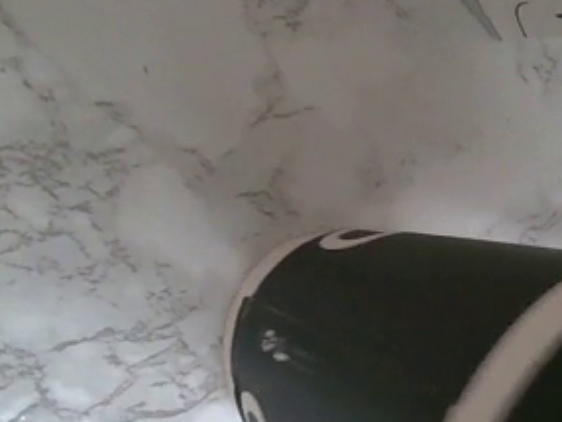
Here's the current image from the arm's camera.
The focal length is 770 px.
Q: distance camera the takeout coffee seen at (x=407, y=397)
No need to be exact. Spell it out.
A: twelve centimetres
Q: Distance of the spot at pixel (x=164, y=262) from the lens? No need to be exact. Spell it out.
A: nineteen centimetres
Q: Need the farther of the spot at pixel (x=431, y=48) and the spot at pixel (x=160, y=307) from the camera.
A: the spot at pixel (x=431, y=48)
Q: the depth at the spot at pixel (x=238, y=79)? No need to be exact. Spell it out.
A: nineteen centimetres
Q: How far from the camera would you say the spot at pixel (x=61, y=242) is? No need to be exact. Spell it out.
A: seventeen centimetres
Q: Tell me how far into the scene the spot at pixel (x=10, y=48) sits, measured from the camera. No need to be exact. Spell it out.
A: sixteen centimetres
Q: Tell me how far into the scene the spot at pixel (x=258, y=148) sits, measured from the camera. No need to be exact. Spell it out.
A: nineteen centimetres
